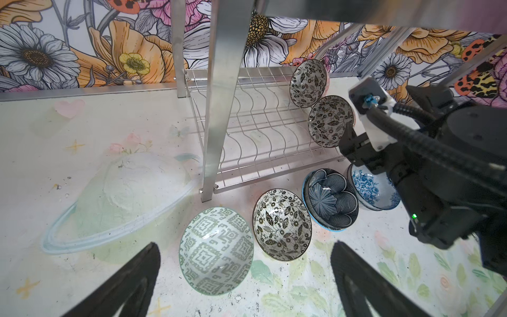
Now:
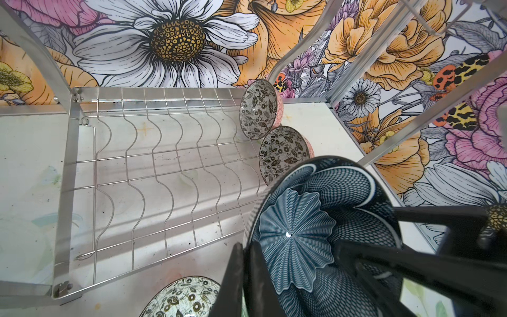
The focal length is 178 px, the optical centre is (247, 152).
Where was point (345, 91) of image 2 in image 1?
[376, 65]
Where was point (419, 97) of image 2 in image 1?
[447, 69]
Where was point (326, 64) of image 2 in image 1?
[362, 41]
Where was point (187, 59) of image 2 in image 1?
[251, 44]
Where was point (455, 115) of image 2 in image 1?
[478, 85]
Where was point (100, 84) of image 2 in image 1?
[189, 66]
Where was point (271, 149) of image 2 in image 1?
[318, 115]
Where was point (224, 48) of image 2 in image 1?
[280, 33]
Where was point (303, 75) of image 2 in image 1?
[339, 52]
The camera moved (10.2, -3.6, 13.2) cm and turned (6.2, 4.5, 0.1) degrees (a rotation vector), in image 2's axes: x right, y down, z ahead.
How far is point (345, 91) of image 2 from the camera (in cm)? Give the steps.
In image 1: (376, 65)
Lens distortion: small, but non-square pixels can throw off triangulation
Depth by eye ~ 66.3 cm
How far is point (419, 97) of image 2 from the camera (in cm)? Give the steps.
In image 1: (447, 69)
Lens distortion: small
Corrected for the turn = (447, 69) rotated by (-6.2, -4.5, -0.1) degrees = (411, 96)
Disparity in x = 411 - 419 = -8 px, too small to triangulate
Depth by eye ~ 48.8 cm
